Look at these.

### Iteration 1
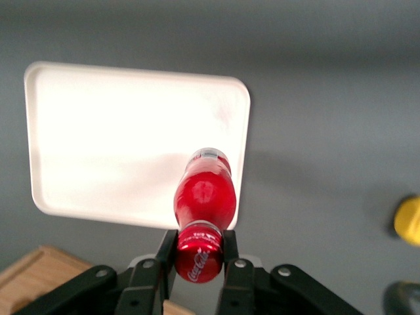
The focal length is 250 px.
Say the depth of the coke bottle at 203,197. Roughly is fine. 179 millimeters.

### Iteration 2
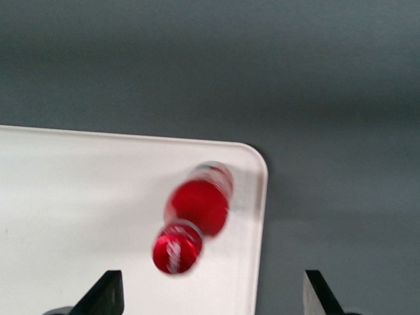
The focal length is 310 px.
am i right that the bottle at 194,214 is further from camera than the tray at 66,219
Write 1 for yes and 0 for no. 0
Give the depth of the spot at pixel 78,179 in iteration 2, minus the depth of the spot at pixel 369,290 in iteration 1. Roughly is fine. -106 millimeters.
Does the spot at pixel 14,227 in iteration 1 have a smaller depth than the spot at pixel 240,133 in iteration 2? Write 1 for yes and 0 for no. 0
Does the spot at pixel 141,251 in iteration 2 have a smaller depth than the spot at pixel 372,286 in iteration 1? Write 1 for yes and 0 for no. 1
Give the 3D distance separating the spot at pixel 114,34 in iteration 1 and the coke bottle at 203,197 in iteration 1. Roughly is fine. 352 millimeters.
